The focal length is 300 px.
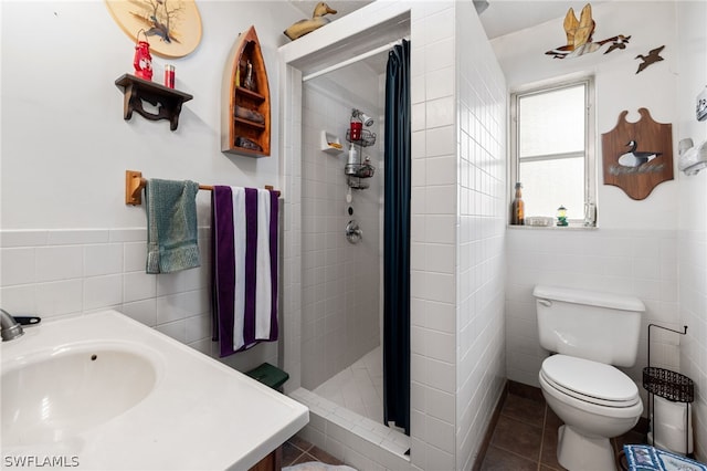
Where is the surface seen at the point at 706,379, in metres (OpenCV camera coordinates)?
(1.46, 0.60, 1.24)

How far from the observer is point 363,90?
235cm

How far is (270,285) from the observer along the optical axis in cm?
150

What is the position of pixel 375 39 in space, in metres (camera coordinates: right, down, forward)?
(0.10, -0.93, 1.42)

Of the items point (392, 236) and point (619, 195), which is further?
point (619, 195)

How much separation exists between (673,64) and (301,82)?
6.53ft

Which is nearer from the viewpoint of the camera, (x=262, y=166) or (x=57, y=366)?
(x=57, y=366)

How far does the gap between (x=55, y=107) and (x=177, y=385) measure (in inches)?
38.7

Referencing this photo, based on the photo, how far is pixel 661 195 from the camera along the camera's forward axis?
1.60m

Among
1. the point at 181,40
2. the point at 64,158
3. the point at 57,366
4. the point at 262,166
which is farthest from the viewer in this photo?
the point at 262,166

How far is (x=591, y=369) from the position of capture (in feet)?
4.84

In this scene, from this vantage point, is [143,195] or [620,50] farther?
[620,50]

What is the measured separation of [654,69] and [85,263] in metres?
2.75

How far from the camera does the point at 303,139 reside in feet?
6.13

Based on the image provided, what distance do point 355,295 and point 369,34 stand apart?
166cm

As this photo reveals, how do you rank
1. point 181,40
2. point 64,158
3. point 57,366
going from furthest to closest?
point 181,40 > point 64,158 > point 57,366

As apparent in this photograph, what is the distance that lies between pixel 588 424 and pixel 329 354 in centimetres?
141

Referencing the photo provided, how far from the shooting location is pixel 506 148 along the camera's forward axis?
6.65 ft

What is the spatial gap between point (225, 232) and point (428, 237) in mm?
861

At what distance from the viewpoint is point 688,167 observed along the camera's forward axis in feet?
4.35

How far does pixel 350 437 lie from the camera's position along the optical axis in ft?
4.60

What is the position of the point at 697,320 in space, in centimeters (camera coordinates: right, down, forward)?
(153, 38, 134)

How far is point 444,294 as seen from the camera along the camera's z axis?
44.4 inches
